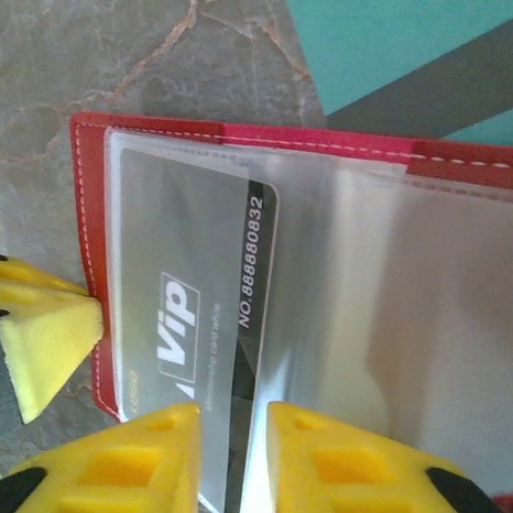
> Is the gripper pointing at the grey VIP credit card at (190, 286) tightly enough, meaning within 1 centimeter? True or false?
false
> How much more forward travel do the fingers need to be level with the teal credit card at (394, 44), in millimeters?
14 millimeters
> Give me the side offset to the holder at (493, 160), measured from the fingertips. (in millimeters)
right: 39 millimeters
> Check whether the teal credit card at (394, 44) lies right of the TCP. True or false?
true
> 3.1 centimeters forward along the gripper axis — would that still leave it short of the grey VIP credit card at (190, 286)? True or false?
false
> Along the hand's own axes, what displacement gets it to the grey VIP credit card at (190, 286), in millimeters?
left: 10 millimeters, up: 23 millimeters, forward: 20 millimeters
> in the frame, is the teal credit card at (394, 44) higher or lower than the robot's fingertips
higher
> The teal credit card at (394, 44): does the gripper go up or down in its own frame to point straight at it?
up
